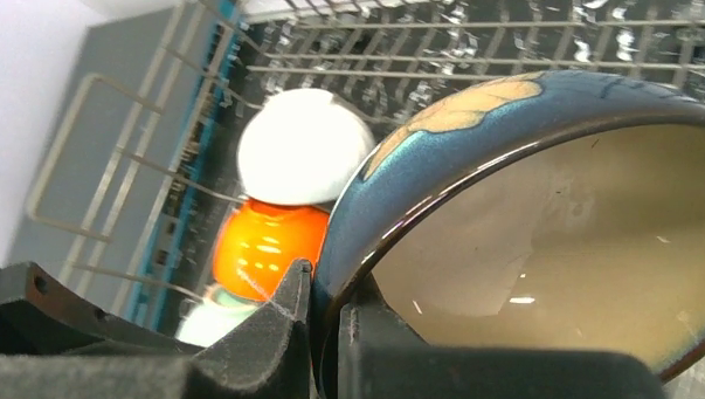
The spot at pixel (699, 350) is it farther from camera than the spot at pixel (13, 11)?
No.

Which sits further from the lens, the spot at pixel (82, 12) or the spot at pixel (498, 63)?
The spot at pixel (82, 12).

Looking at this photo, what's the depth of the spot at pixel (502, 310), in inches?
7.1 in.

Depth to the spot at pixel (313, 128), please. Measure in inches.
15.5 in.

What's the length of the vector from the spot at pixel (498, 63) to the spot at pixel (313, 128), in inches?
8.0 in.

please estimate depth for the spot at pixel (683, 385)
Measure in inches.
13.1 in.

